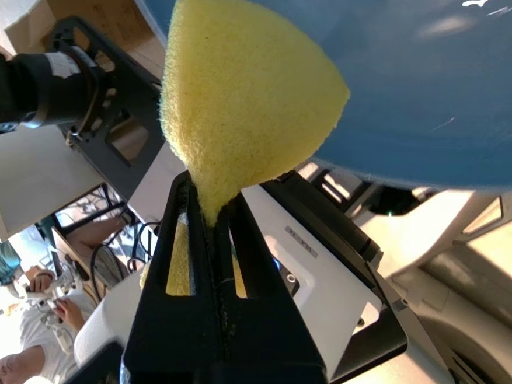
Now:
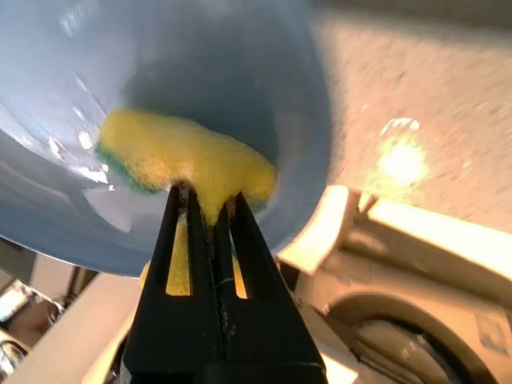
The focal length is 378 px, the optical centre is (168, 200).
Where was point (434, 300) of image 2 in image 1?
[508, 351]
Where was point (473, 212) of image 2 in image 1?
out of view
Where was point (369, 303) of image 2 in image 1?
[436, 332]
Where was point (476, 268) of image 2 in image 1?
out of view
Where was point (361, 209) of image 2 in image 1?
[465, 234]
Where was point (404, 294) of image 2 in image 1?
[477, 335]
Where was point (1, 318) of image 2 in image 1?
[62, 226]
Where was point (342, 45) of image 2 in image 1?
out of view
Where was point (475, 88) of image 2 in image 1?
out of view
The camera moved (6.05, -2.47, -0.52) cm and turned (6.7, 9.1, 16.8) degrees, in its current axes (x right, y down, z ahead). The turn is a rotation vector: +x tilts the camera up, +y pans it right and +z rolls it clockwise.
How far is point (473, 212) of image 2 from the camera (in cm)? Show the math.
In image 1: out of view, so can't triangulate
Depth by eye ≈ 21.7 cm
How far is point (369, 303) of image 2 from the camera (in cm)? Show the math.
In image 1: (436, 332)
Lens distortion: small
Corrected for the turn = (436, 332) rotated by (-6.7, -9.1, -16.8) degrees = (392, 296)
Parallax in x = 392 - 369 = 23 px
Pixels from centre = 392 - 168 = 224 px
Depth = (focal length · move right - pixels from centre · move ahead) / parallax = (378 · 6.05 - 224 · (-0.52)) / 23 = (2286.9 - (-116.48)) / 23 = 2403.38 / 23 = 104.5 cm
